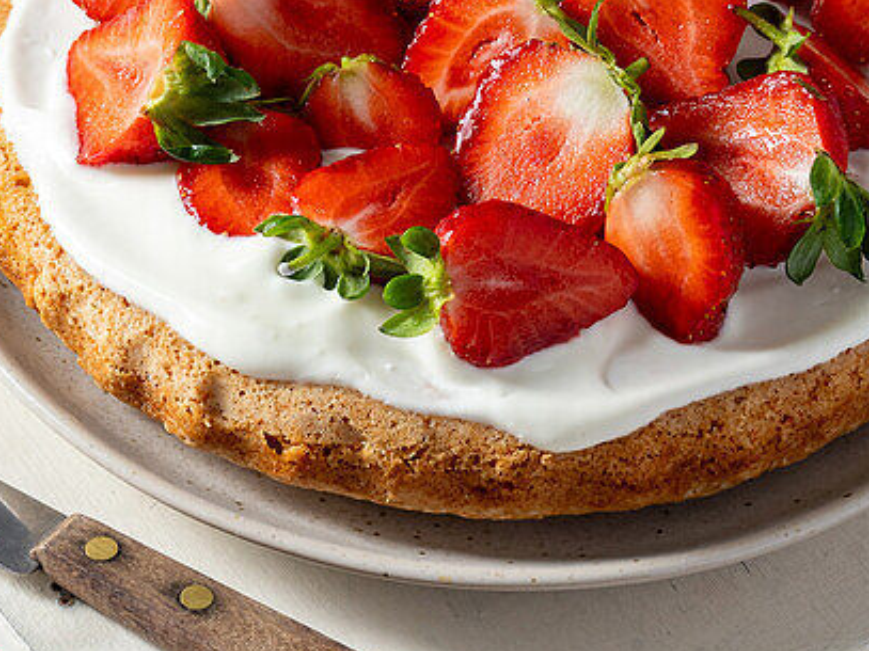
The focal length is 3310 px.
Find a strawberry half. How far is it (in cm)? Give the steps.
Position in the image: (502, 282)
Endpoints: (385, 287), (633, 278)
Span in the image = sqrt((633 - 385)^2 + (287 - 278)^2) = 248 px
True span ≈ 4.9 cm
Distance from the camera = focal length * true span / span in the image = 3310 * 4.9 / 248 = 65.4 cm
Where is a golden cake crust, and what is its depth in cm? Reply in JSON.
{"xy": [445, 442], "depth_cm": 65.7}
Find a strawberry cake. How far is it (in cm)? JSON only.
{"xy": [494, 116], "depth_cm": 68.3}
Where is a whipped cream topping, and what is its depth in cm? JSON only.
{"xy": [425, 372], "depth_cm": 65.8}
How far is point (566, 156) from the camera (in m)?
0.676
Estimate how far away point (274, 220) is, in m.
0.657
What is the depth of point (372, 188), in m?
0.666
